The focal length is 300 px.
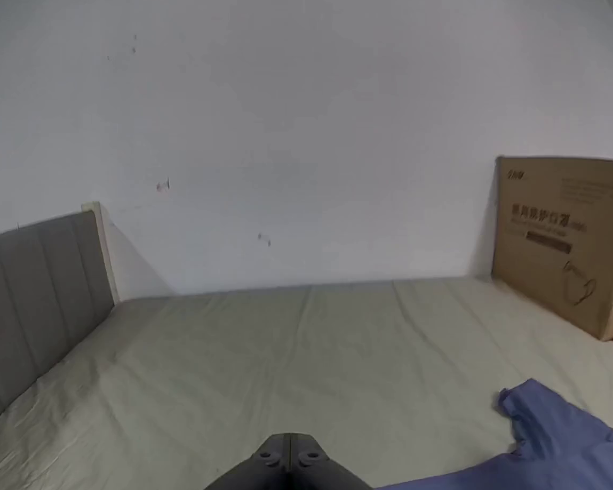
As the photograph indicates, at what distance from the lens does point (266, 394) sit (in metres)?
0.46

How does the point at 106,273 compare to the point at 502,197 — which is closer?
the point at 106,273

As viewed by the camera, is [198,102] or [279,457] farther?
[198,102]

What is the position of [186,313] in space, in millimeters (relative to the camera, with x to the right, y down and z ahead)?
(-356, 196, 833)

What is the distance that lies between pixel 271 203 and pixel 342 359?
60.4cm

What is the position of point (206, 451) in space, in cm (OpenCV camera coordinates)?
(-13.8, 28.0, 33.3)

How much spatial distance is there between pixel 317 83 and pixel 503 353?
956 mm

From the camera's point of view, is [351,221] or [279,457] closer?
[279,457]

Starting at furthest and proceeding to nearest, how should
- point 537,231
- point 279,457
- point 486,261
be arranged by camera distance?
1. point 486,261
2. point 537,231
3. point 279,457

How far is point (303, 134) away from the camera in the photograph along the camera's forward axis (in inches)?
38.60

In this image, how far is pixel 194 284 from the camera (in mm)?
1028

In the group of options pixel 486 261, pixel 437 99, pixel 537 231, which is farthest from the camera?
pixel 486 261

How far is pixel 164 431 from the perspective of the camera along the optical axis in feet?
1.19

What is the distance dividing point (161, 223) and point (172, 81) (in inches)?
19.75

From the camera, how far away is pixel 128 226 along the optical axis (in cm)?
96.2

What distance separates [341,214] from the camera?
1.04 meters

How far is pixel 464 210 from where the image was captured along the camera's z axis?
1086 mm

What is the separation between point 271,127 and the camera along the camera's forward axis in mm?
966

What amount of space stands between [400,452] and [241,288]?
812 millimetres

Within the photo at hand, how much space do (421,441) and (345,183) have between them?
835 millimetres

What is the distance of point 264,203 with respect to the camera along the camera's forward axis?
1010 millimetres

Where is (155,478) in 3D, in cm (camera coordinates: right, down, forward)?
(-19.7, 29.4, 27.5)

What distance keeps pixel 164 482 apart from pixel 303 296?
27.29 inches
